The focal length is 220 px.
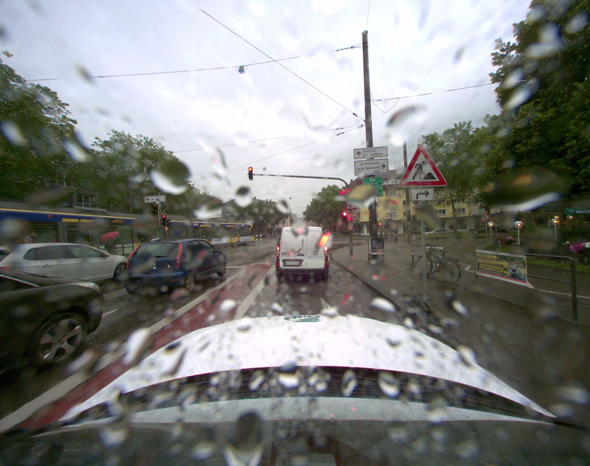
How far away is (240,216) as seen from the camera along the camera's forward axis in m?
76.2

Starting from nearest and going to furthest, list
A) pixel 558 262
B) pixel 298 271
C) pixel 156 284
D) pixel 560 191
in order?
pixel 156 284 → pixel 298 271 → pixel 558 262 → pixel 560 191

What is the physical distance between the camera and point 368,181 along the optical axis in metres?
11.5

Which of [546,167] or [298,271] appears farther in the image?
[546,167]

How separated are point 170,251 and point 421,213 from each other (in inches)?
2282

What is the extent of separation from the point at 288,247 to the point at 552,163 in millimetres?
16983

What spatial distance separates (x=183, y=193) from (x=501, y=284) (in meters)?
48.5

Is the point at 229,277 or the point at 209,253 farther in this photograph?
the point at 229,277

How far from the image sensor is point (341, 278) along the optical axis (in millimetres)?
6821

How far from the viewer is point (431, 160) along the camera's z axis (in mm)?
3826

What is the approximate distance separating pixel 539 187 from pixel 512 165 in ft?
6.59

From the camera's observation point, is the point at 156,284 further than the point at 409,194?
Yes

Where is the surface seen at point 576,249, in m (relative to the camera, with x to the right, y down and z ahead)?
(11.76, 0.74, 9.35)

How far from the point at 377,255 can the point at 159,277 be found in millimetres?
9755

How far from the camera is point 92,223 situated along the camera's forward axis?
496 inches

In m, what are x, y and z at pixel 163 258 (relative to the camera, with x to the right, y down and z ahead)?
(-3.41, 0.66, 5.54)

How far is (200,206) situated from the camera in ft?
244

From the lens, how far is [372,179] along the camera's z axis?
37.6 feet

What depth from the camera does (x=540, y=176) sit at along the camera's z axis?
14.8m

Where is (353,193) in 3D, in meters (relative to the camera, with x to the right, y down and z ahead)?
(2.93, -2.03, 11.84)

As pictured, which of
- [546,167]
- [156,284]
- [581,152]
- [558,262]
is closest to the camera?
[156,284]

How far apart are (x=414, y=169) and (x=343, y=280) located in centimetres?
398

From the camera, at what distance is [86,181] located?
3671 cm
